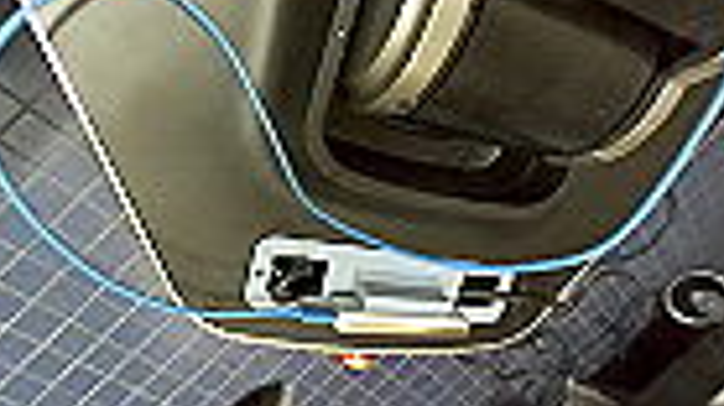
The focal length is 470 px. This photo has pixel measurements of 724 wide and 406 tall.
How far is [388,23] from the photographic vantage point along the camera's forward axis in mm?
228

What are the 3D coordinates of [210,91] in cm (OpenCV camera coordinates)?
(-8.7, -6.5, 26.8)

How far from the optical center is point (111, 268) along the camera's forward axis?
2.019 ft

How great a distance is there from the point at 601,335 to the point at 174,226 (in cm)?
107.3

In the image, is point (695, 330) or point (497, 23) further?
point (695, 330)

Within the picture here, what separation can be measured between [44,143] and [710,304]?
127.0 cm

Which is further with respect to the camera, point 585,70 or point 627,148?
point 627,148

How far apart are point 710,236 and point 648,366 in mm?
371

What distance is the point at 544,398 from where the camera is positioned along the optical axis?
1.086 meters

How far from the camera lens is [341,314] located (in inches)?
12.18

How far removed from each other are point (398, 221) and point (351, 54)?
0.415 ft

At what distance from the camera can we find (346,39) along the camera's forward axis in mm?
269

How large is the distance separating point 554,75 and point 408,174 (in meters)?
0.121

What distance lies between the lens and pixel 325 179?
0.306 meters

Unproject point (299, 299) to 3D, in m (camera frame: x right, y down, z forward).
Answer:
(-0.043, 0.066, 0.316)

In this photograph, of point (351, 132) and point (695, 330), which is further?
point (695, 330)

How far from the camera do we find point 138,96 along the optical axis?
0.255m

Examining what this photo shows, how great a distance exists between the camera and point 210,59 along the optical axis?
263mm

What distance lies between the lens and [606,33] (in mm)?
241

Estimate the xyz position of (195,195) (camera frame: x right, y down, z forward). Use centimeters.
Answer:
(-10.2, -0.5, 28.3)

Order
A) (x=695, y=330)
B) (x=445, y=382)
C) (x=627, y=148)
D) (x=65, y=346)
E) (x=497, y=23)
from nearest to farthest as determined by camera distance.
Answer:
(x=497, y=23) < (x=627, y=148) < (x=65, y=346) < (x=445, y=382) < (x=695, y=330)

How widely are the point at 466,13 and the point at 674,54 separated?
0.409 ft

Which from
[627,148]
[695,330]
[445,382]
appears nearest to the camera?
[627,148]
